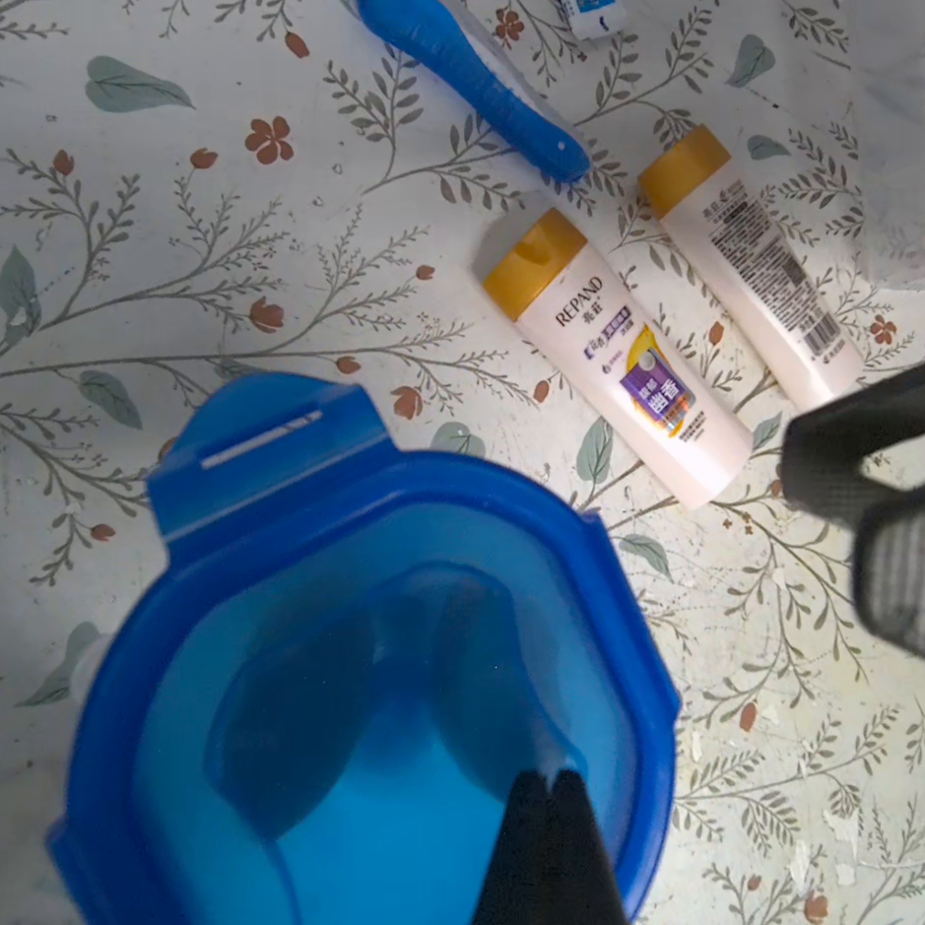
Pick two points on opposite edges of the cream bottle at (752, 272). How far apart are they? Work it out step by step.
Real size ≈ 3.5 cm
Edge pixels: (716, 297), (789, 248)
Size in the image = √((789 - 716)² + (297 - 248)²) = 88 px
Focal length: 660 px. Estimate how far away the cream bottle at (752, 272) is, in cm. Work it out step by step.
Depth = focal length · real size / size in the image = 660 · 3.5 / 88 = 26.2 cm
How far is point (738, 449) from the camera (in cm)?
25.7
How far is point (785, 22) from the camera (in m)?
0.32
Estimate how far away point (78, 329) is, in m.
0.21
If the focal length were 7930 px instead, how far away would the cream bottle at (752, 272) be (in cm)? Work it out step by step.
Depth = focal length · real size / size in the image = 7930 · 3.5 / 88 = 315.4 cm
